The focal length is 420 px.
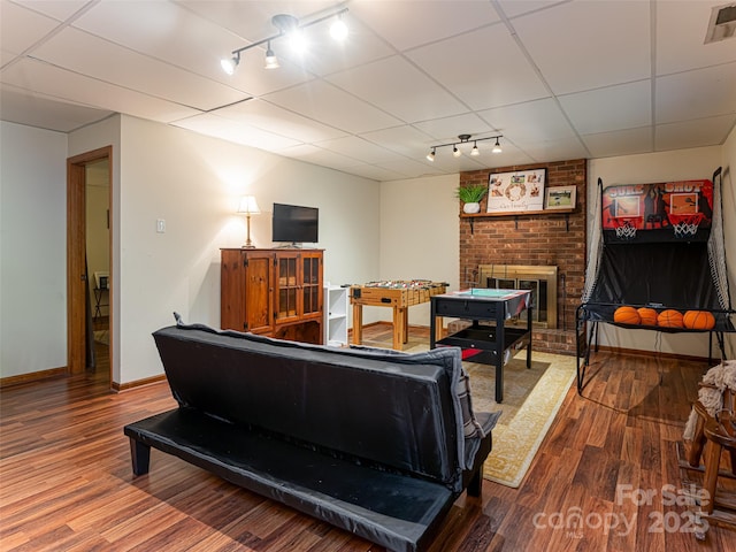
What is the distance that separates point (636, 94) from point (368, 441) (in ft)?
10.6

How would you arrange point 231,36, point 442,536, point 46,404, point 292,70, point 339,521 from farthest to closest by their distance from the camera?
point 46,404 → point 292,70 → point 231,36 → point 442,536 → point 339,521

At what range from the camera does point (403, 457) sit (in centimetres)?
176

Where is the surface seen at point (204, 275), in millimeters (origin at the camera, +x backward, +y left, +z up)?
(-4418, 1722, 6)

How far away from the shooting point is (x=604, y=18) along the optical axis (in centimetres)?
216

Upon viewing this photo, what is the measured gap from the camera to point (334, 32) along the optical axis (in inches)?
82.4

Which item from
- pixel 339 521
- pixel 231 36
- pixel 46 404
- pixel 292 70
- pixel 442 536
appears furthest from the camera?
pixel 46 404

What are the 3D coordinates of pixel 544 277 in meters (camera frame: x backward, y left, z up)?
(-5.69, -2.39, -0.02)

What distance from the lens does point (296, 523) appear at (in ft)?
6.44

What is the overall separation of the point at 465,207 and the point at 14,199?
17.3 feet

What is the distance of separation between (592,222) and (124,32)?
5316 mm

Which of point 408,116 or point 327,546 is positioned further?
point 408,116

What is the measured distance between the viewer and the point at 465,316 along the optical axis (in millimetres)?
3805

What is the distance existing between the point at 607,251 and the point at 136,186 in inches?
206

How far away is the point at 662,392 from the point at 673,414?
59 centimetres

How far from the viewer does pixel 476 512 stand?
2.06 metres

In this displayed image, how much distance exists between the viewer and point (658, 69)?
2.74 metres

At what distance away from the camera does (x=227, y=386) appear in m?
2.21

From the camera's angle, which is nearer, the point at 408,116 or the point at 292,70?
the point at 292,70

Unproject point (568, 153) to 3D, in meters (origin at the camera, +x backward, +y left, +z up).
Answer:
(-5.12, -2.44, 1.49)

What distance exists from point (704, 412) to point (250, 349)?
236 cm

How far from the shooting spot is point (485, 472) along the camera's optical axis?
8.05 feet

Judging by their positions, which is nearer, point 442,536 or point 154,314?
point 442,536
